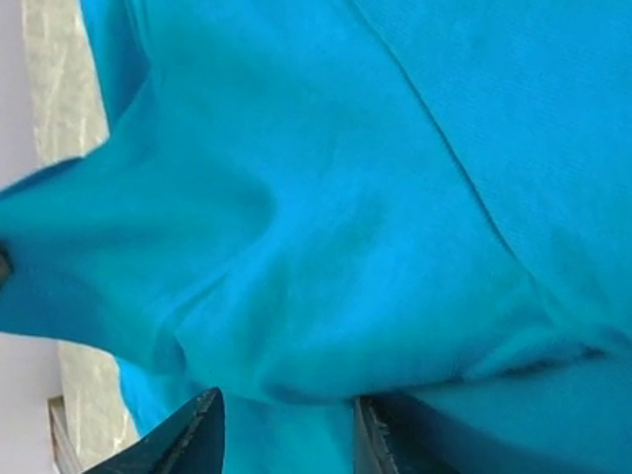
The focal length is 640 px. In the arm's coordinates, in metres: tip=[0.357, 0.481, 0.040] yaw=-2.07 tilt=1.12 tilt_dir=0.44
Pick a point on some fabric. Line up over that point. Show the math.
Fabric: at (494, 184)
Spot straight below the gripper: (296, 404)
Offset right in the image ~ 0.050 m
Offset up in the image ~ 0.055 m
Image right, in the arm's axes = (cos(yaw), sin(yaw)) = (cos(-2.07), sin(-2.07)) = (-0.479, -0.878)
Image up, in the arm's axes = (-sin(yaw), cos(yaw)) = (0.878, -0.479)
Move = offset right * image right + offset up * image up = 0.050 * (-0.479, -0.878) + 0.055 * (0.878, -0.479) = (0.024, -0.070) m
New position = tip + move = (0.357, 0.481) + (0.024, -0.070) = (0.381, 0.411) m
Distance to move = sqrt(0.024**2 + (-0.070)**2) = 0.074 m
Lined up before the move (within 0.02 m)? 0.074 >= 0.02, so no
